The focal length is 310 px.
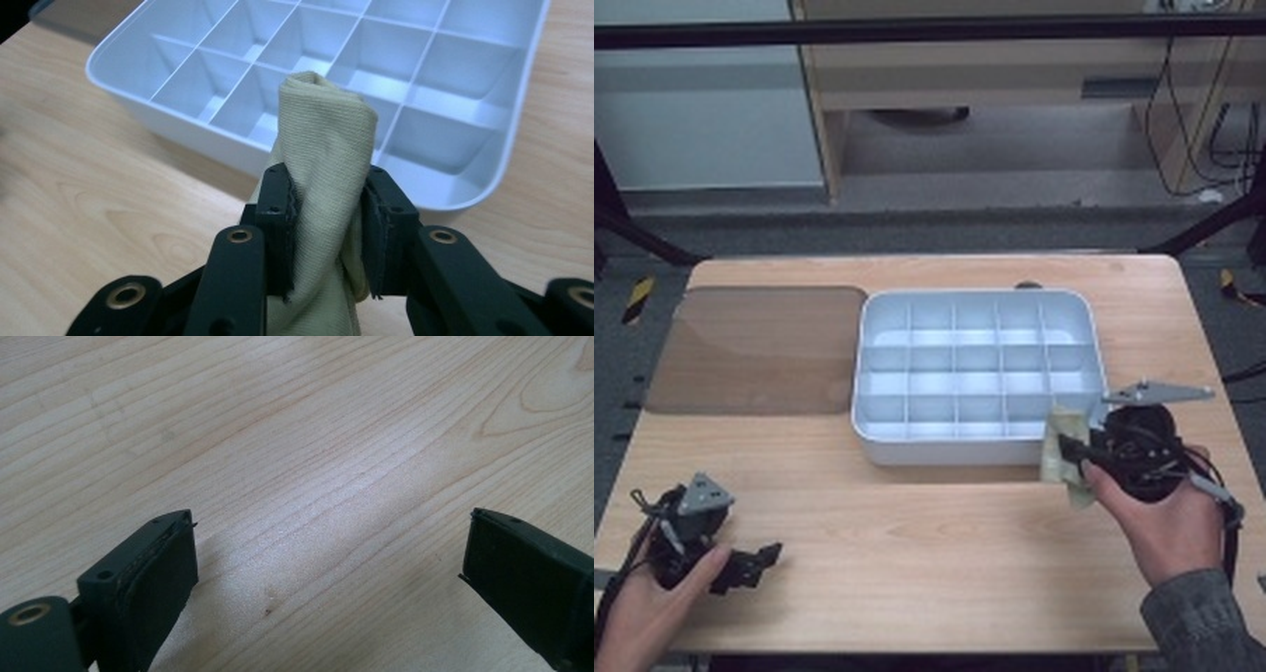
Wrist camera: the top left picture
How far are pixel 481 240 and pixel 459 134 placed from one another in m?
0.07

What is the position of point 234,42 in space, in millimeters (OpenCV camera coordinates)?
(-64, -129, 314)

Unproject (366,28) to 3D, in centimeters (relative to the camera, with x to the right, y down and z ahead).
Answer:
(6.0, -12.0, 26.2)

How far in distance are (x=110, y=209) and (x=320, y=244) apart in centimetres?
25.4

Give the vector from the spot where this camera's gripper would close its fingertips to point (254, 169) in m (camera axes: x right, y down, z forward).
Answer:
(-0.041, -0.005, 0.121)

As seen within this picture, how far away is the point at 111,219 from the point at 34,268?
7.0 cm

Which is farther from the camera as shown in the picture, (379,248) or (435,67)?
(435,67)

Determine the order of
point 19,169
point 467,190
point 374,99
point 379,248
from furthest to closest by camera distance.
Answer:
1. point 19,169
2. point 374,99
3. point 467,190
4. point 379,248

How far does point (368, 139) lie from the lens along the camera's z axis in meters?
0.08

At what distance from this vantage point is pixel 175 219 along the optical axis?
0.834ft

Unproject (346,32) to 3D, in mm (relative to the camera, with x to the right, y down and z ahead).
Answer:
(46, -123, 276)

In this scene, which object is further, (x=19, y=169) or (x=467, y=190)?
(x=19, y=169)

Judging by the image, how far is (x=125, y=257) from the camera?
0.24m

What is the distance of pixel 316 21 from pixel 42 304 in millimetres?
328

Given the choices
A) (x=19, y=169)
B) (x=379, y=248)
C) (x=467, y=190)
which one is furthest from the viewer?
(x=19, y=169)

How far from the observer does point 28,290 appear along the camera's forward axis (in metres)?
0.24

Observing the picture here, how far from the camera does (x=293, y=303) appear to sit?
8.1 centimetres

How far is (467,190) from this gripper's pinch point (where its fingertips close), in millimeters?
122

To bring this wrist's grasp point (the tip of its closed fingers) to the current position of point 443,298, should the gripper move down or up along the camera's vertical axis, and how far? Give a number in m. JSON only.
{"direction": "down", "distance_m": 0.018}

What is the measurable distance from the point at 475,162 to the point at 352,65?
0.14 meters

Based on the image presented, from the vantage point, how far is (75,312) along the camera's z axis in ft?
0.75

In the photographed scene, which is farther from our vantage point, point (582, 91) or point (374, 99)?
point (582, 91)

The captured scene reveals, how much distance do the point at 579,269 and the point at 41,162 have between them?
0.46 meters

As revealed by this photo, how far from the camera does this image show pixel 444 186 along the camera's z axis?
0.756 ft

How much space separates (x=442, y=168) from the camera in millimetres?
236

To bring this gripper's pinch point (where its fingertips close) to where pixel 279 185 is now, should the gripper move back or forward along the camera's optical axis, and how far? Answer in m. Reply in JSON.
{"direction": "back", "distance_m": 0.026}

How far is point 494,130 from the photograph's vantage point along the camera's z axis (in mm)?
186
